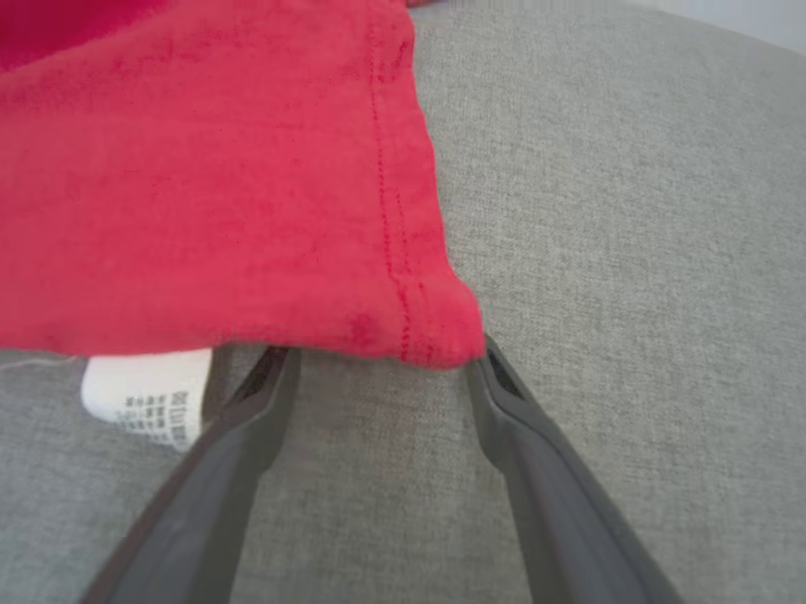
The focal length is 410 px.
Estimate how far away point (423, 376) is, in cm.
10.5
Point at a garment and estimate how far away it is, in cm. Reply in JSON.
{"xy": [146, 177], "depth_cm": 11.3}
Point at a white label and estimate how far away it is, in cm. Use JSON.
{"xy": [143, 388], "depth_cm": 8.6}
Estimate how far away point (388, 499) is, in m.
0.094
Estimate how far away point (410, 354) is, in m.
0.099
